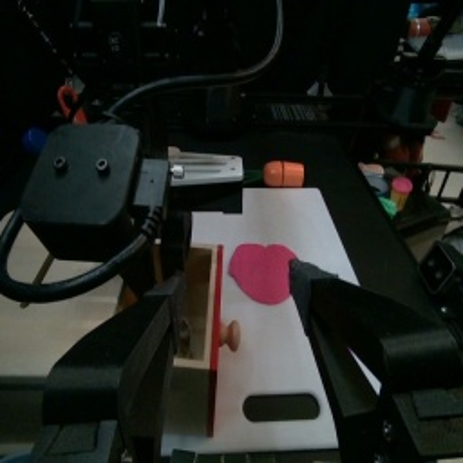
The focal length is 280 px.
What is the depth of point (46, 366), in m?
0.189
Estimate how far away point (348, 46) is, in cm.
91.9
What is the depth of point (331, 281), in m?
0.114
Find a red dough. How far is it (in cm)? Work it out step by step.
Position in the image: (263, 272)
Edge pixels: (255, 300), (265, 246)
Size in the image = sqrt((265 - 255)**2 + (300 - 246)**2) = 55 px
True size ~ 8.2 cm
Depth = focal length * true size / size in the image = 280 * 8.2 / 55 = 41.7 cm
